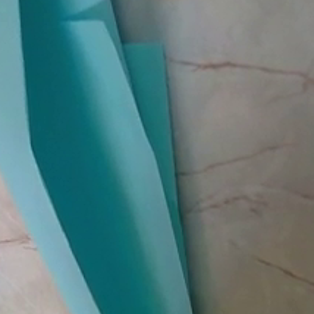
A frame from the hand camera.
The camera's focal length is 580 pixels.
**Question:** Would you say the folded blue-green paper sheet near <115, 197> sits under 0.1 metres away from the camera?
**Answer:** Yes.

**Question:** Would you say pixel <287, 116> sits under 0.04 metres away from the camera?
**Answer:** No.

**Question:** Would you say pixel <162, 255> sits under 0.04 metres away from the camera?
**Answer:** No.

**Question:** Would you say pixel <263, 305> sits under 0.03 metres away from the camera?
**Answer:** No.

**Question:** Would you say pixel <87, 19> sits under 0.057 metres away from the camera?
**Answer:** No.

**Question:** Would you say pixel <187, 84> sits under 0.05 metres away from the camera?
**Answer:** No.

